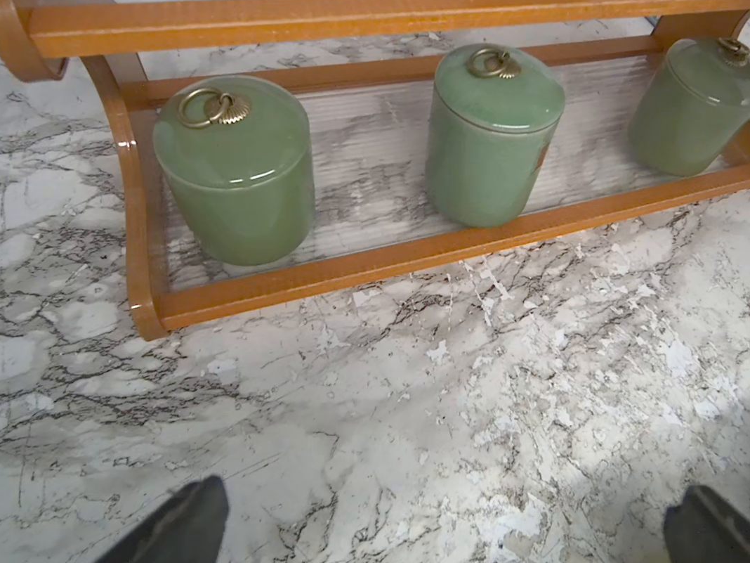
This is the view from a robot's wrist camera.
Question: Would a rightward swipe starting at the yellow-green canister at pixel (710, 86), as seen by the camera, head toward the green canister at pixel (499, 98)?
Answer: no

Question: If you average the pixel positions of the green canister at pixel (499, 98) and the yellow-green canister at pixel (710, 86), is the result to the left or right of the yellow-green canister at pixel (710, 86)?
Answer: left

